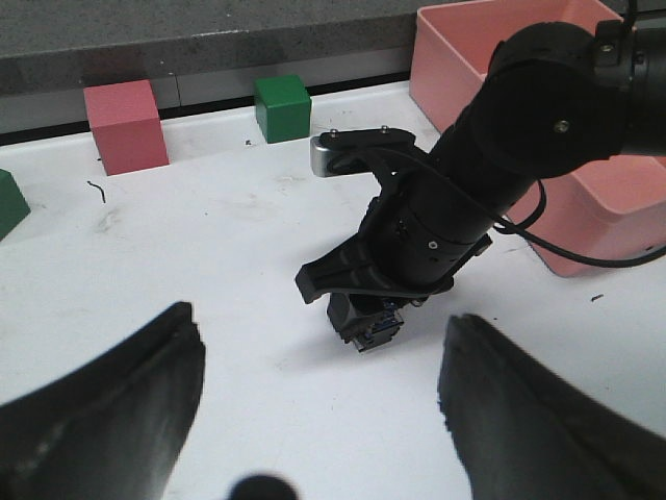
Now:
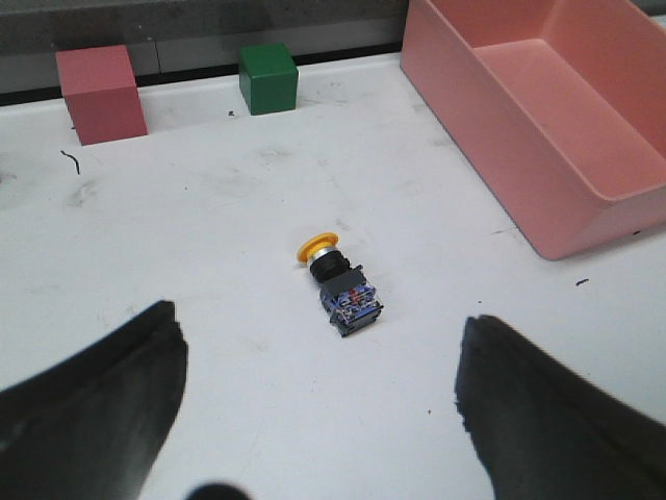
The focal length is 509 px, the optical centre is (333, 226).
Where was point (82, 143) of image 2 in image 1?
[108, 173]
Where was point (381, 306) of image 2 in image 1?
[400, 322]
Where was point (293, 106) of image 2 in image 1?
[308, 134]
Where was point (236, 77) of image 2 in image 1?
[253, 108]
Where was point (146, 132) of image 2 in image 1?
[168, 162]
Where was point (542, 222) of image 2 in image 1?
[554, 238]
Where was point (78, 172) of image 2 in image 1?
[104, 201]
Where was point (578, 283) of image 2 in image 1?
[592, 299]
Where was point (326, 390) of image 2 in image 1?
[345, 406]
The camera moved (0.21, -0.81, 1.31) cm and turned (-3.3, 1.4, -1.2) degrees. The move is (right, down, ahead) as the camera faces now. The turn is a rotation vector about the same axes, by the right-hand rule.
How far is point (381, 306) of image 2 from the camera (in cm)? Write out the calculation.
Match in image 1: (400, 322)
Lens distortion: small
Corrected for the turn = (400, 322) rotated by (3.3, -1.4, 1.2) degrees = (385, 293)
Parallax in y = 293 - 306 = -13 px
Pixels from centre = 293 - 226 = 67 px
Depth = (focal length * move down - pixels from centre * move ahead) / parallax = (509 * (-0.81) - 67 * 1.31) / (-13) = (-412.29 - 87.77) / (-13) = -500.06 / (-13) = 38.5 cm
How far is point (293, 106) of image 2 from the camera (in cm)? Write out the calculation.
Match in image 1: (308, 134)
Lens distortion: small
Corrected for the turn = (308, 134) rotated by (3.3, -1.4, 1.2) degrees = (297, 103)
Parallax in x = 297 - 293 = 4 px, too small to triangulate
Estimated depth ~ 53.2 cm
